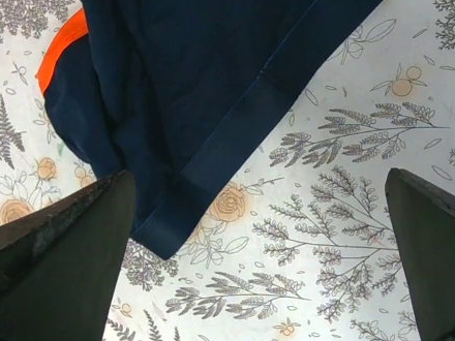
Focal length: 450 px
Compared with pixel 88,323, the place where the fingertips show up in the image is higher.
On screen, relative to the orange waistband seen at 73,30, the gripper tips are lower.
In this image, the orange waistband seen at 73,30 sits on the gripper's left.
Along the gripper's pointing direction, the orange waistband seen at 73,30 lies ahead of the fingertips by 17.3 cm.
